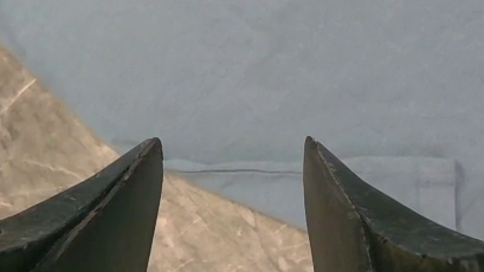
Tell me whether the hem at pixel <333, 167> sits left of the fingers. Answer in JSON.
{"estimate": false}
